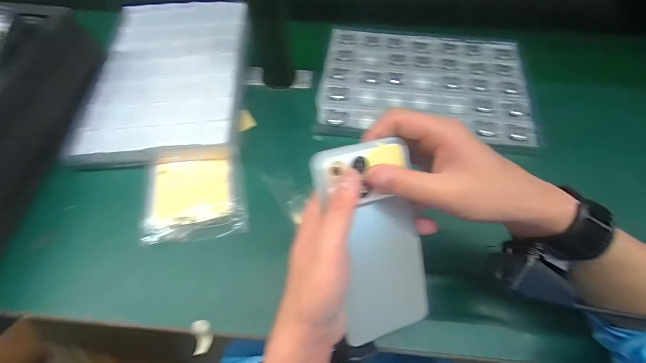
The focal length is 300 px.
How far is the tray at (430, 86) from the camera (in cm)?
47.2
